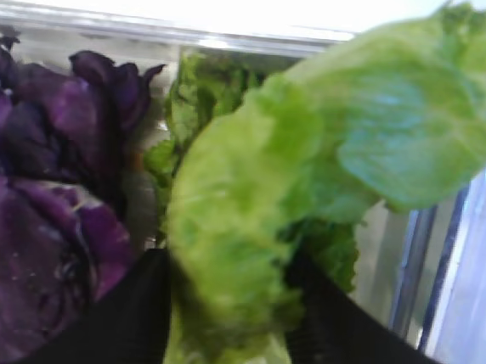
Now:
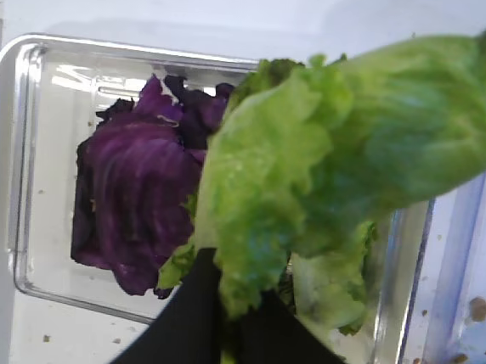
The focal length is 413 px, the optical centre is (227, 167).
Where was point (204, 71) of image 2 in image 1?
[47, 28]
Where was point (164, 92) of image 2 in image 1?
out of view
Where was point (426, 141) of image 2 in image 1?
moved
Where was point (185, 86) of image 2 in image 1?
[16, 55]
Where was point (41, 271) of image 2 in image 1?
out of view
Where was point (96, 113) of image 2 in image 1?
out of view
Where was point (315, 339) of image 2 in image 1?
on the gripper
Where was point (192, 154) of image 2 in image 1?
[26, 190]
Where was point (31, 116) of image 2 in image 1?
out of view
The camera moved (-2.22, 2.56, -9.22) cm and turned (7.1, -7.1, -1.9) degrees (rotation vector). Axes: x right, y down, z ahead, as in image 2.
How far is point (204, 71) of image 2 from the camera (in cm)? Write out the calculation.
Same point in image 1: (47, 28)
Lens distortion: small
With the camera's turn undone = (47, 28) rotated by (-7.1, 7.1, 1.9) degrees = (113, 83)
Parallax in x = 113 - 204 = -91 px
Pixels from centre = 113 - 227 = -114 px
Depth = (focal length × move right - pixels from centre × move ahead) / parallax = (413 × (-2.22) - (-114) × (-9.22)) / (-91) = (-916.86 - 1051.08) / (-91) = -1967.94 / (-91) = 21.6 cm
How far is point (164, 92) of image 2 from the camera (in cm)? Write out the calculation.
Same point in image 1: out of view, so can't triangulate
Depth ≈ 22.0 cm
